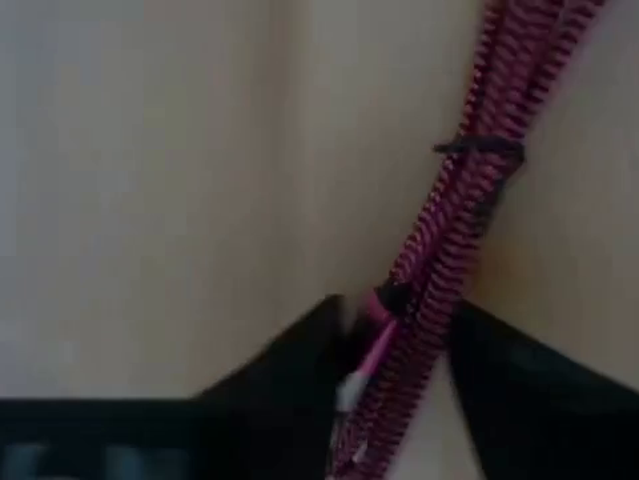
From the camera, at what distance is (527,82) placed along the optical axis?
0.091m

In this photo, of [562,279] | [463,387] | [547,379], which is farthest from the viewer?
[562,279]

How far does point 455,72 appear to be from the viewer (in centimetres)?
10.6

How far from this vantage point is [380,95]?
4.31 inches

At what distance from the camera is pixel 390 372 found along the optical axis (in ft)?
0.336

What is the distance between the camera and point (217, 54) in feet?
0.370

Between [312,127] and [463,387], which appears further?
[312,127]

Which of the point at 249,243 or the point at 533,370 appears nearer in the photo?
the point at 533,370

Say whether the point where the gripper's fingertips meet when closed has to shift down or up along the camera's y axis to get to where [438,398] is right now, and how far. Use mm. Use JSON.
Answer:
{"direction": "down", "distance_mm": 25}

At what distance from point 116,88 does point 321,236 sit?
66mm

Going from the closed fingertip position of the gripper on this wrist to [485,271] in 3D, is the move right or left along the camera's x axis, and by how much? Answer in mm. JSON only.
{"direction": "right", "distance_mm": 24}

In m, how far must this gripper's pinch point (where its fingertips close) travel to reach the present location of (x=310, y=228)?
0.033

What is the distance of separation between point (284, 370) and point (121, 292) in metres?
0.076

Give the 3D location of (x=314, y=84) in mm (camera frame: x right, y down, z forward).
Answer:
(-1, -40, 111)

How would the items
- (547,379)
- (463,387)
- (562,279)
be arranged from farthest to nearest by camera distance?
(562,279)
(463,387)
(547,379)

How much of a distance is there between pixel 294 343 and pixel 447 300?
3.9 cm

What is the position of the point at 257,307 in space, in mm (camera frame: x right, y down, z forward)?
(-17, 19, 121)

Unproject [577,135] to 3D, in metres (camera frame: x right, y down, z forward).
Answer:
(0.066, -0.027, 0.105)

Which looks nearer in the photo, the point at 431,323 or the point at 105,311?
the point at 431,323

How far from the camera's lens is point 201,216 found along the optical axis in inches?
4.70

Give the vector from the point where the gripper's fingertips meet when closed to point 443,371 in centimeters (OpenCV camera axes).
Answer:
(1.5, 1.7, 0.9)

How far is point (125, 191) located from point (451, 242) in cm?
8.7

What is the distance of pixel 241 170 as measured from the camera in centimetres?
11.6

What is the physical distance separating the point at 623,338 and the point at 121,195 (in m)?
0.142

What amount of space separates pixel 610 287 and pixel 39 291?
0.158 m

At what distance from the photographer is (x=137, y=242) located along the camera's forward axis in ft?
0.402

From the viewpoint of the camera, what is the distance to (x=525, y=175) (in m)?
0.108
